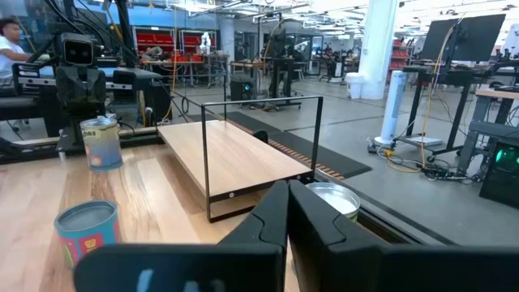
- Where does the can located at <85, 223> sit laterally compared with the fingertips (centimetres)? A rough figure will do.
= 23 to the left
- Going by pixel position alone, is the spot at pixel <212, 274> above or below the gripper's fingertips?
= Below.
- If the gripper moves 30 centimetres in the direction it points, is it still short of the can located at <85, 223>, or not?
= Nope.
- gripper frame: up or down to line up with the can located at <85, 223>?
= down
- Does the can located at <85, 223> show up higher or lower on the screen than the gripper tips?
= Lower.
